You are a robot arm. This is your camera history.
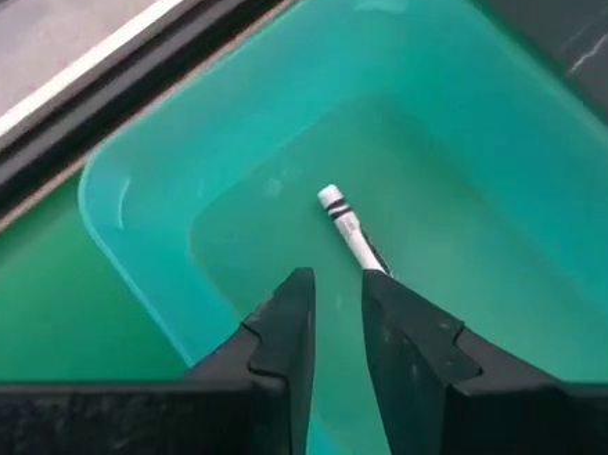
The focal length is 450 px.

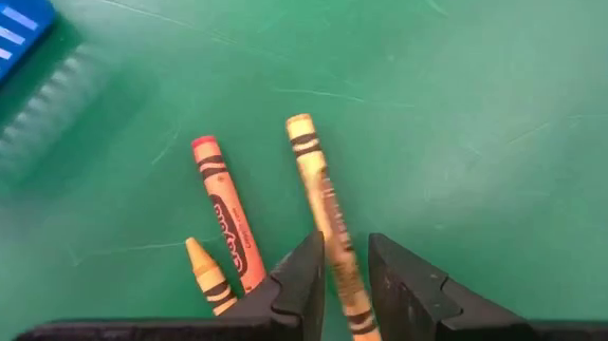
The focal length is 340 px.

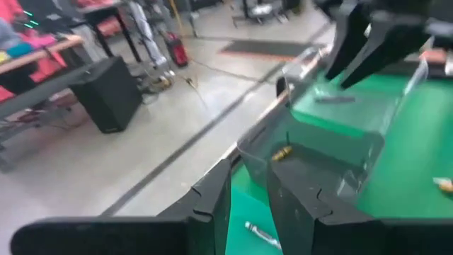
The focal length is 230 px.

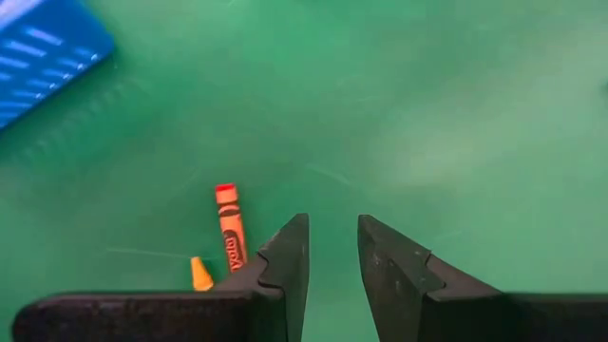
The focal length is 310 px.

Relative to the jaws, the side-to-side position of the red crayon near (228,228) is 2 inches to the left.
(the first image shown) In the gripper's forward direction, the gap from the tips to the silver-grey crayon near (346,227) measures 3 inches.
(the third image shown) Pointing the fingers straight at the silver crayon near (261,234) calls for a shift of 1 inch to the right and 8 inches down.
